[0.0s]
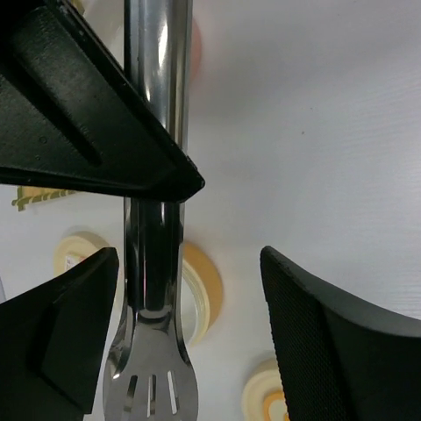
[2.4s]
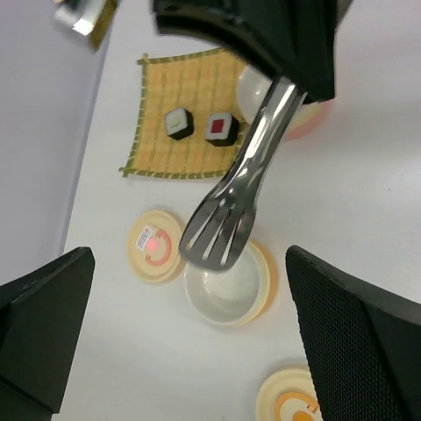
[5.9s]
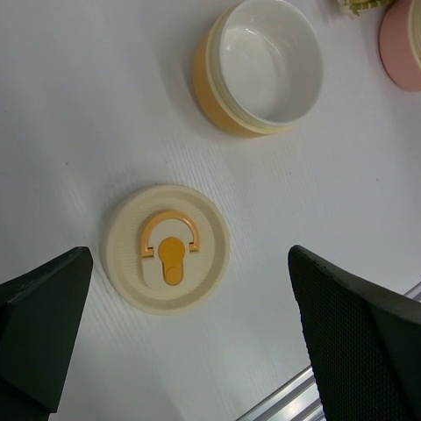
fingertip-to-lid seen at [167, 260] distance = 15.1cm
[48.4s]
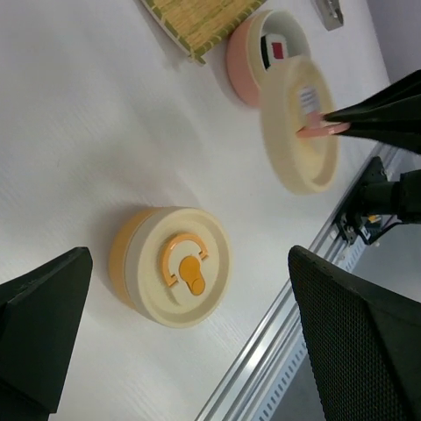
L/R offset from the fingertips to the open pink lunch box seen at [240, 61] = Right by 6.3cm
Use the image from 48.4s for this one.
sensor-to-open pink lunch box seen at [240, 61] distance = 41.4cm
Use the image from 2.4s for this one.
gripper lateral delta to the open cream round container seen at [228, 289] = Right by 5.9cm
